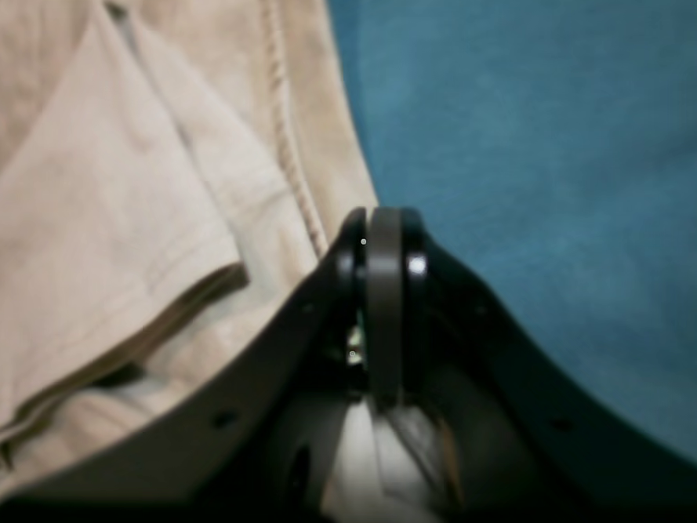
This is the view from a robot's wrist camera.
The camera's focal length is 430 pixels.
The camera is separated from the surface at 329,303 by 0.08 m.
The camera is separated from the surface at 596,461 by 0.05 m.
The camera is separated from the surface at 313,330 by 0.08 m.
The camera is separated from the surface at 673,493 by 0.04 m.
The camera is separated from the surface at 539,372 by 0.06 m.
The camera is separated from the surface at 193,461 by 0.05 m.
